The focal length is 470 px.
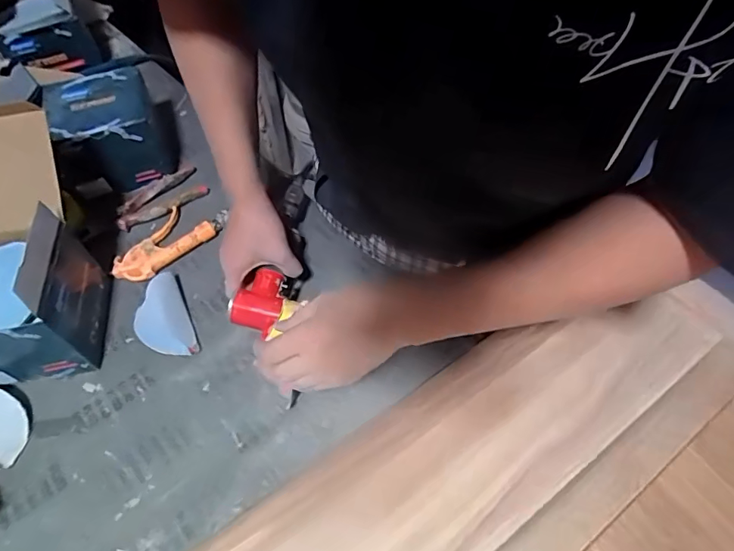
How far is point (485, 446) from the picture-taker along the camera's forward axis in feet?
1.51

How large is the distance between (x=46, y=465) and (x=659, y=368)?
64.1 cm

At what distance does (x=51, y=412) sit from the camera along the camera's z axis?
0.51 m

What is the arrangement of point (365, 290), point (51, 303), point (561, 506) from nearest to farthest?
point (365, 290), point (561, 506), point (51, 303)

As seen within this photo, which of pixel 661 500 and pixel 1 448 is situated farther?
pixel 1 448

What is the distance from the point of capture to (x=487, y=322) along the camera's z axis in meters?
0.35

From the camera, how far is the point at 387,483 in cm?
43.9

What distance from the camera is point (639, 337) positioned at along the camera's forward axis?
51.8 cm

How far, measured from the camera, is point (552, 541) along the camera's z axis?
404mm

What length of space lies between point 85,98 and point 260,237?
14.63 inches

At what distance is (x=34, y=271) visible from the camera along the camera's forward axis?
1.473 feet

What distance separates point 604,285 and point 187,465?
420 mm

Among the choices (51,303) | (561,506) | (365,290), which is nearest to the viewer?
(365,290)

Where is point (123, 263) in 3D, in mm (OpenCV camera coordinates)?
(-313, -16, 603)

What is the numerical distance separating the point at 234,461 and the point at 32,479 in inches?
7.84

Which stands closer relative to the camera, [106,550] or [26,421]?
[106,550]

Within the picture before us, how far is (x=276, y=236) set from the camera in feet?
1.68

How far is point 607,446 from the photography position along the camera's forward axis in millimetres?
453

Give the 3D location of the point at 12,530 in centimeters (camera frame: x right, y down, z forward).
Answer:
(-33.0, 23.8, 43.7)

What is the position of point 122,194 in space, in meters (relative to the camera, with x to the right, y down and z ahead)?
(-0.359, -0.119, 0.691)

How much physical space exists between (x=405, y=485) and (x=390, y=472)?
0.02 metres

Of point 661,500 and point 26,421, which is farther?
point 26,421

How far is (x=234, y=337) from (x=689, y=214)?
0.45 m
